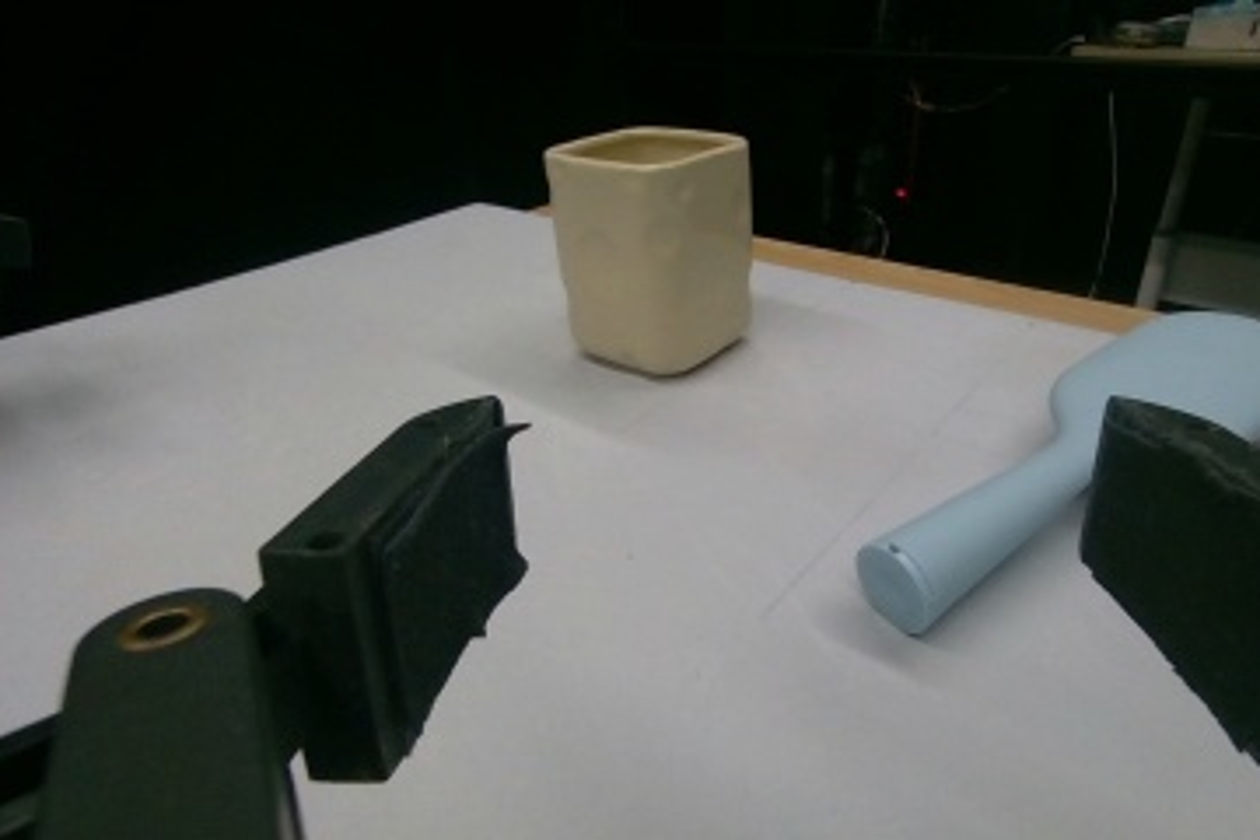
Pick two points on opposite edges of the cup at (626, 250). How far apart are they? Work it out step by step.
True size ≈ 9.6 cm
Edge pixels: (558, 250), (750, 250)
Size in pixels = 750 - 558 = 192 px
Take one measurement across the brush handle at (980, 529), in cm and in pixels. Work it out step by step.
True size ≈ 2.5 cm
Edge pixels: (953, 497), (1006, 558)
Size in pixels = sqrt((1006 - 953)^2 + (558 - 497)^2) = 81 px
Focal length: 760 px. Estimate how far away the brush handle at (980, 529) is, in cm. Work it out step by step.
Depth = focal length * true size / size in pixels = 760 * 2.5 / 81 = 23.5 cm
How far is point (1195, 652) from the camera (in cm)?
8.3
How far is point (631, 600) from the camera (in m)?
0.254
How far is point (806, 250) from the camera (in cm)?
61.9
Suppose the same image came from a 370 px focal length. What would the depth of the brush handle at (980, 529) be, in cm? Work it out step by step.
Depth = focal length * true size / size in pixels = 370 * 2.5 / 81 = 11.4 cm
